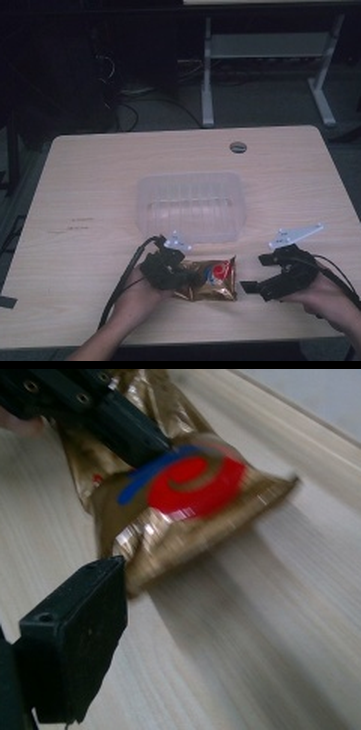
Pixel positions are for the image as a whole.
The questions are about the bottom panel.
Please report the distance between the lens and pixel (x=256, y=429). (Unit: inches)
About 8 inches.
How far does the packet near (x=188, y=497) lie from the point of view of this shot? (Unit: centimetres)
13 centimetres from the camera.
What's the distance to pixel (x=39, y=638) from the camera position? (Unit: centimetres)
It's roughly 6 centimetres from the lens.
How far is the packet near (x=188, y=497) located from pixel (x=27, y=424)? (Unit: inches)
Around 4 inches.
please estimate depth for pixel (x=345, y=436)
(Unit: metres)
About 0.17 metres from the camera.
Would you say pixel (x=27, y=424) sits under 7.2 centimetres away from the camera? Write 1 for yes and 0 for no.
0
